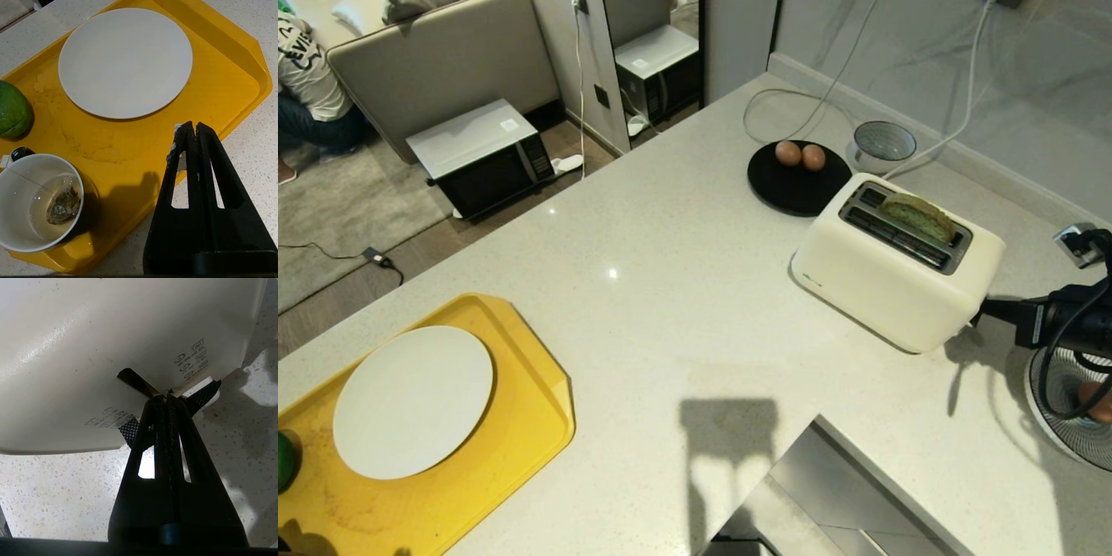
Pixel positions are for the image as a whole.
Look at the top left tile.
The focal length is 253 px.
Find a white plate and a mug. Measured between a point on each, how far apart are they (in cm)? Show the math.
White plate: at (124, 62), depth ≈ 39.1 cm
Mug: at (17, 232), depth ≈ 24.3 cm
Offset across the image ≈ 22.5 cm
Depth offset = 39.1 - 24.3 = 14.8 cm
Straight-line distance = sqrt(offset across the image^2 + depth offset^2) = sqrt(22.5^2 + 14.8^2) = 26.9 cm
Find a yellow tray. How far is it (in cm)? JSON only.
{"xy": [233, 78], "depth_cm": 39.6}
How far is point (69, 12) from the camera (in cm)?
44.8
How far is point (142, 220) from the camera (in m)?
0.315
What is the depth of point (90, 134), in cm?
36.0
